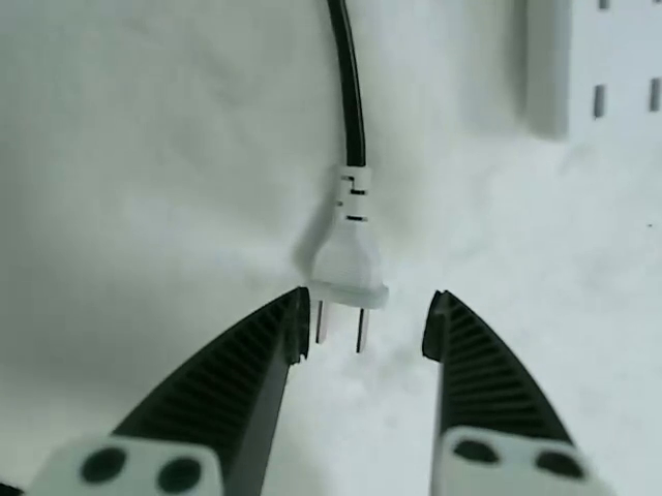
> At what distance from the camera does the point at (611, 78) appear? Answer in a sentence.
The photo places the point at (611, 78) at a depth of 4.1 inches.
> depth check: the white two-prong plug seen at (351, 271) vs the outlet socket seen at (594, 62), which is farther
Answer in a sentence.
As for the white two-prong plug seen at (351, 271) and the outlet socket seen at (594, 62), the farther away is the white two-prong plug.
> distance camera the point at (511, 470)
Answer in a sentence.
The point at (511, 470) lies at roughly 2.8 inches from the camera.
> I'm trying to tell which is farther from the camera, the point at (621, 405) or the point at (238, 411). Answer in a sentence.
Of the pair the point at (621, 405) and the point at (238, 411), the one farther out is the point at (621, 405).
> what's the real distance the white two-prong plug seen at (351, 271) to the outlet socket seen at (594, 62)
Answer in a sentence.
The distance separating the white two-prong plug seen at (351, 271) and the outlet socket seen at (594, 62) is roughly 3.2 inches.
> closer one? the point at (513, 39) / the point at (517, 370)
Answer in a sentence.
Comparing the point at (513, 39) with the point at (517, 370), the nearer to the camera is the point at (517, 370).
> What's the 3D distance the point at (621, 405) to the point at (660, 124)? Answer in a sentence.
The point at (621, 405) and the point at (660, 124) are 3.7 inches apart.
